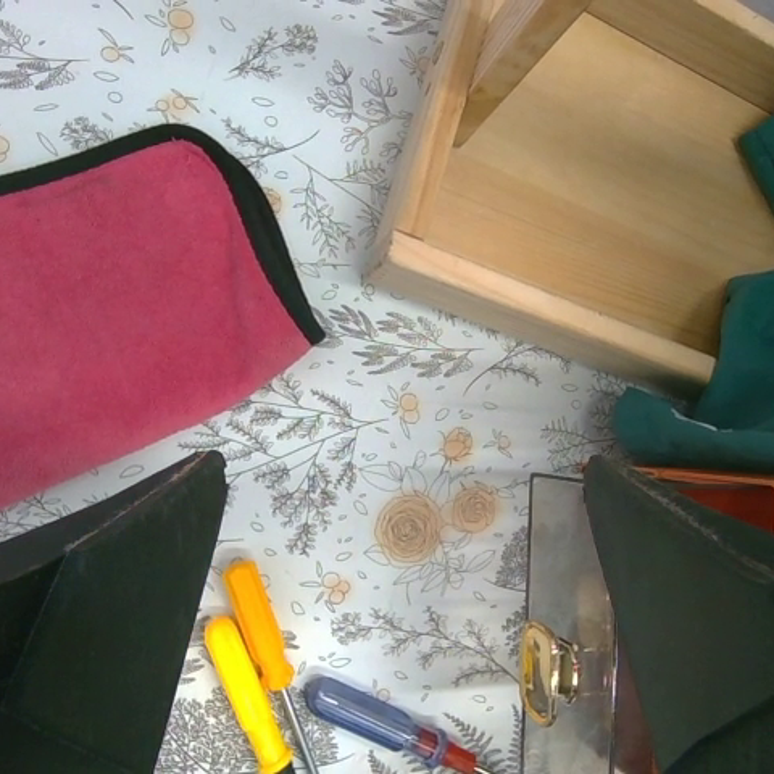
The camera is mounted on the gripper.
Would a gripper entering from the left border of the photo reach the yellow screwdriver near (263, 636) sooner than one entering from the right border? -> yes
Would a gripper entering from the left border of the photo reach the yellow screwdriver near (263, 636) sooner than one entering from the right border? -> yes
